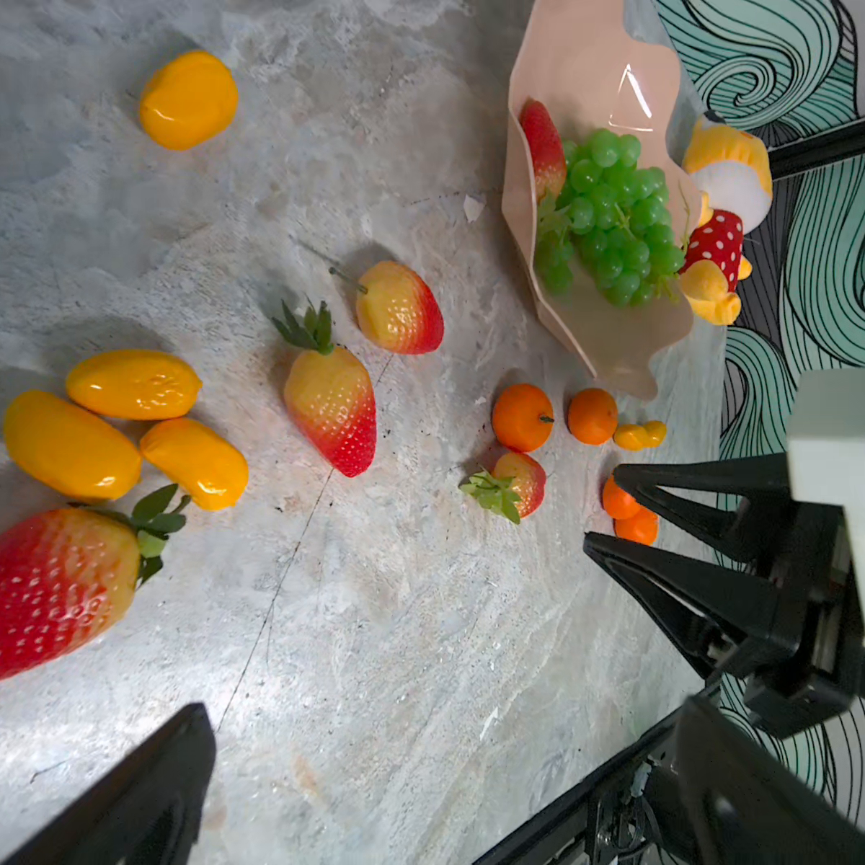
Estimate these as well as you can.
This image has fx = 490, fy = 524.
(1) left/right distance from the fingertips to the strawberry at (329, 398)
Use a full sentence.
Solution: Laterally, the strawberry at (329, 398) lies away from the gripper tips by 5 centimetres left.
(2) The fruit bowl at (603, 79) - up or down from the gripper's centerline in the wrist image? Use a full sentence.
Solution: In the wrist camera image, pointing straight at the fruit bowl requires the gripper to move up.
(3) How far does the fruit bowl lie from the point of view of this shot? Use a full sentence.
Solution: The depth of the fruit bowl is 35 centimetres.
